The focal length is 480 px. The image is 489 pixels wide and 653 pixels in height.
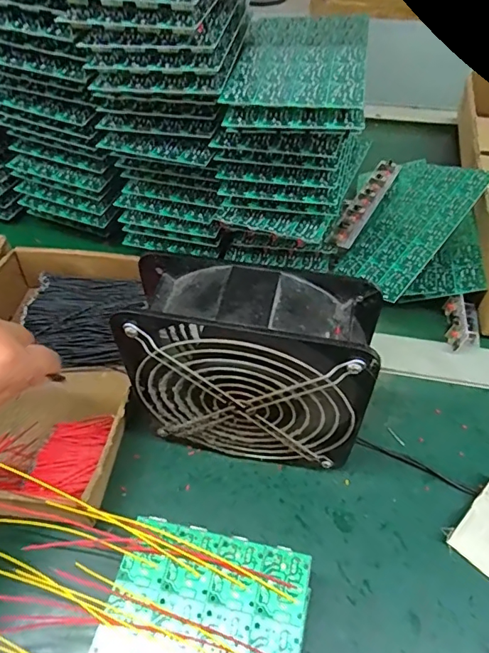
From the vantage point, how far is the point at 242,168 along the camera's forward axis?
1.368 ft

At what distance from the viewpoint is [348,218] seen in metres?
0.49

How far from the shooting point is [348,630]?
11.59 inches

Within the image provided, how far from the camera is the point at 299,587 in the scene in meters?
0.26

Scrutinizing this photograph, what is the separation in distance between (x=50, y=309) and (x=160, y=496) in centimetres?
19.7

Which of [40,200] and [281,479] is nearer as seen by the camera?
[281,479]

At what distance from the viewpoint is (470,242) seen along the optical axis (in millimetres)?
487

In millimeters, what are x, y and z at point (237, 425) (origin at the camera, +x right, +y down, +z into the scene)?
(-5, 67, 323)

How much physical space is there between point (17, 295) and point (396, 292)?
360mm

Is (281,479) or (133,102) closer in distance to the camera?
(281,479)

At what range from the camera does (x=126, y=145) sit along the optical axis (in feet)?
1.39

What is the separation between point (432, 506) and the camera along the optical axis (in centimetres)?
34.0

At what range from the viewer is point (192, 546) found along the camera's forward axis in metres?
0.27

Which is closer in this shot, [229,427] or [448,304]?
[229,427]

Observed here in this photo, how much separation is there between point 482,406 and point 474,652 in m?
0.18

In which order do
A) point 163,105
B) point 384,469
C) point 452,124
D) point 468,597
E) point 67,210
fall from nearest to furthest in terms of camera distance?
point 468,597
point 384,469
point 163,105
point 67,210
point 452,124

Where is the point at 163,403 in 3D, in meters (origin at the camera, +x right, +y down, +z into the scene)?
(-0.055, 0.052, 0.325)

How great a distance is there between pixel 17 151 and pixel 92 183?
87 millimetres

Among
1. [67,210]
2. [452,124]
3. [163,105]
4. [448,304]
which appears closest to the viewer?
[163,105]

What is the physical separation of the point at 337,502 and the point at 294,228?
0.23 m

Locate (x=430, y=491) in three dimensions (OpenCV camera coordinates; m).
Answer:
(0.135, 0.120, 0.347)

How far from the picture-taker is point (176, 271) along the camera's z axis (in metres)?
0.30

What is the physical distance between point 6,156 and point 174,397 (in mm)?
365
